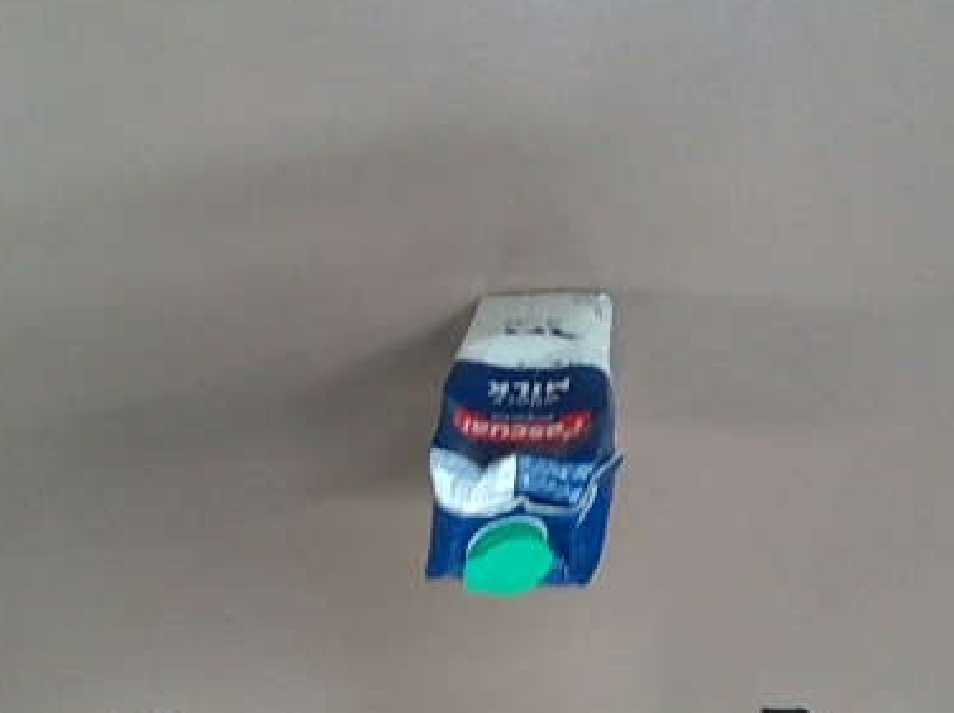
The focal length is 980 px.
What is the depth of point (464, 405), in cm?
42.0
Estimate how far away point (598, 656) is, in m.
0.624
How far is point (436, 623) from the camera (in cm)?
61.2
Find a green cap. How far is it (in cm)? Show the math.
Pixel: (509, 557)
Edge pixels: (466, 557), (552, 557)
Size in the image = 552 - 466 = 86 px
Real size ≈ 3.3 cm
Distance = focal length * real size / size in the image = 980 * 3.3 / 86 = 37.6 cm
